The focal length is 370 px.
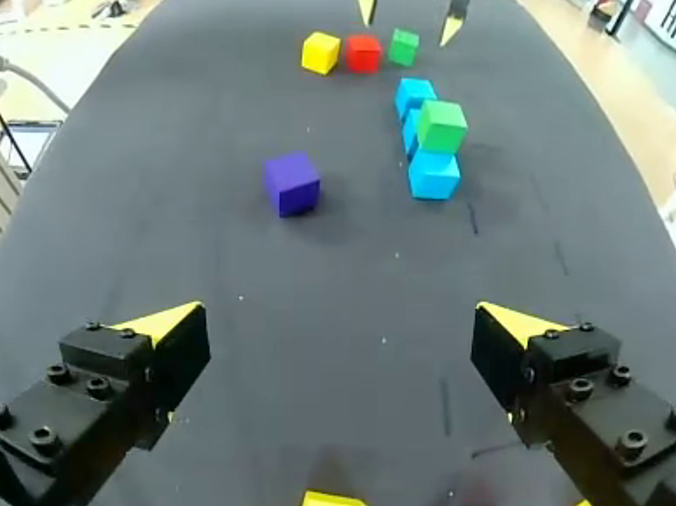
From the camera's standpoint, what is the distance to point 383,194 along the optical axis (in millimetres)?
286

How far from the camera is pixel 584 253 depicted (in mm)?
286

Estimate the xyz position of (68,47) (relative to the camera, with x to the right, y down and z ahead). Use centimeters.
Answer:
(-156.8, -105.5, 143.8)

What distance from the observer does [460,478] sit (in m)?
0.19

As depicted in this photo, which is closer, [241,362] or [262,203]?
[241,362]

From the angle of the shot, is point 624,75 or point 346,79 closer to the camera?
point 346,79

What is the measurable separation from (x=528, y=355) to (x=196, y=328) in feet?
0.29

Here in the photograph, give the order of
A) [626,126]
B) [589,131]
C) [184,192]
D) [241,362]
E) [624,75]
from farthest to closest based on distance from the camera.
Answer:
[624,75], [626,126], [589,131], [184,192], [241,362]

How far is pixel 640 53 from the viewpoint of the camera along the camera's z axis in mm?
2811

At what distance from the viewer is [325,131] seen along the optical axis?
1.015 feet

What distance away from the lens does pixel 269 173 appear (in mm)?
243

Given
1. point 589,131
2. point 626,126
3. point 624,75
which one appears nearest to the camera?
point 589,131

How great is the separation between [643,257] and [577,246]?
0.11 meters

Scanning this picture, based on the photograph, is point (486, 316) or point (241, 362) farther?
point (241, 362)

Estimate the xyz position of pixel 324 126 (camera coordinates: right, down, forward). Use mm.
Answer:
(-13, -111, 312)

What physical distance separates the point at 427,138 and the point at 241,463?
253 mm

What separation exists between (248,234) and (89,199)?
0.14 m

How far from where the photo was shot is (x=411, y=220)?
0.28m

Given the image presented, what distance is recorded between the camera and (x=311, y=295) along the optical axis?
0.779 ft

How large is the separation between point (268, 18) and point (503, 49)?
35.3cm

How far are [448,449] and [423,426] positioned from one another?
0.02m

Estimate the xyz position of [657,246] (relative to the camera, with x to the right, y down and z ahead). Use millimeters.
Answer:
(360, 16, 305)

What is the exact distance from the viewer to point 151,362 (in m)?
0.08
